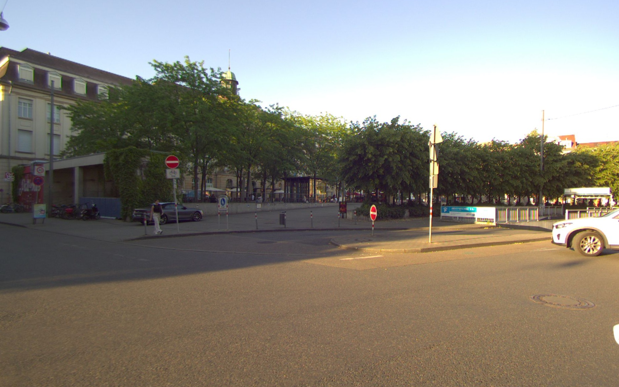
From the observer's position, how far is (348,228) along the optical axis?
60.9 feet

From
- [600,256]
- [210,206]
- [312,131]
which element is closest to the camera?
[600,256]

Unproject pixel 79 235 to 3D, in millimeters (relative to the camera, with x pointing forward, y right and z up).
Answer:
(15015, -10492, -1843)

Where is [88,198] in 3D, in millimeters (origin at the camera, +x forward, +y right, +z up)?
(27289, -18315, -376)

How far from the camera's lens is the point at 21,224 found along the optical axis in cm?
2019

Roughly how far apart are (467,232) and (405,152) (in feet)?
33.0

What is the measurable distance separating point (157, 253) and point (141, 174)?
1633 cm

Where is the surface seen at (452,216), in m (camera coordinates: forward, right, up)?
(22.85, 10.15, -1.55)

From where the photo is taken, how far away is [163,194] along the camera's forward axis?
82.1ft

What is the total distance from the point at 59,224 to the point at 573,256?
25.4 m

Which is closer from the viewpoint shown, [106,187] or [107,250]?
[107,250]

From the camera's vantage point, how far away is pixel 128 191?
75.3 ft

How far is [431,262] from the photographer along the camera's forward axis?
823 cm

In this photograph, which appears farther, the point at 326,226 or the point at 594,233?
the point at 326,226

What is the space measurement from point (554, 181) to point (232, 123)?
112 feet

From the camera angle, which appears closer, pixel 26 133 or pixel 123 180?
pixel 123 180

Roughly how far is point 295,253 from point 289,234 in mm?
4618

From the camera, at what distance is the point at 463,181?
30644 millimetres

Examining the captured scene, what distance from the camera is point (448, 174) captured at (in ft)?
98.6

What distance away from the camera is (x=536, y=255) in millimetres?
9199

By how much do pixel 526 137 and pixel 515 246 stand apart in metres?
30.0

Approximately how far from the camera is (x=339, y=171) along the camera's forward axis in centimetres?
2370

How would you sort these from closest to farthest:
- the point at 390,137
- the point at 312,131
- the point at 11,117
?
the point at 390,137 < the point at 312,131 < the point at 11,117
